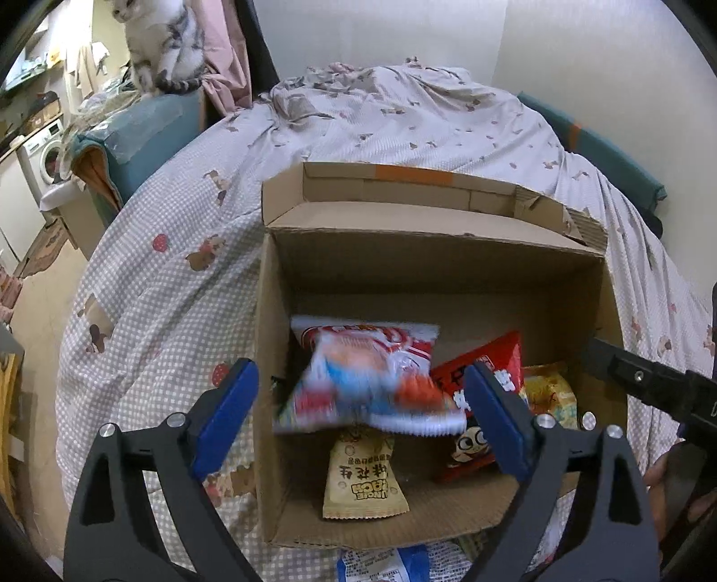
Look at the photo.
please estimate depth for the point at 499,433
7.3 cm
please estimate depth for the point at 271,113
75.2 cm
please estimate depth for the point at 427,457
18.8 cm
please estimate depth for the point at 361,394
14.7 cm
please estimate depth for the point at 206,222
32.8 cm
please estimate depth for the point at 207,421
6.8 cm
